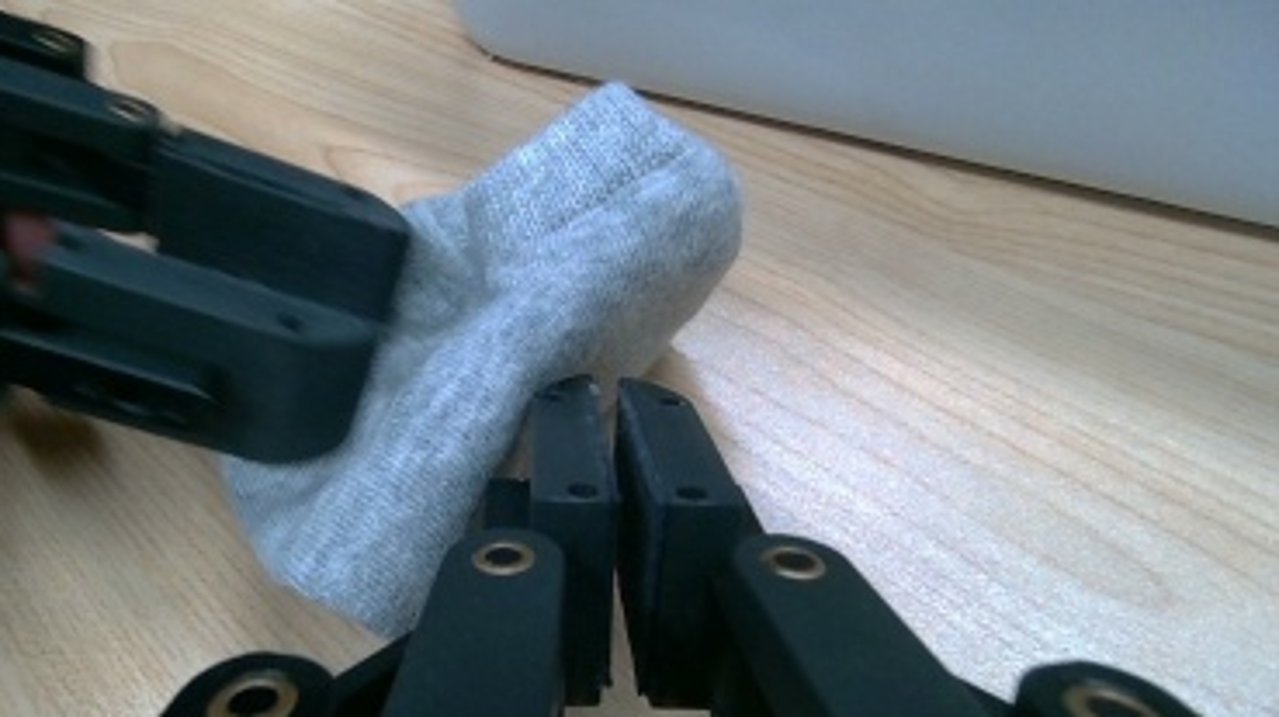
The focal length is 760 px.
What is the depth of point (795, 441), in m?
0.13
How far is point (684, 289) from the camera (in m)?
0.10
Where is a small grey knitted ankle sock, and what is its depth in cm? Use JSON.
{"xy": [573, 254], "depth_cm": 8.7}
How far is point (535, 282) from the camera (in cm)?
8.8
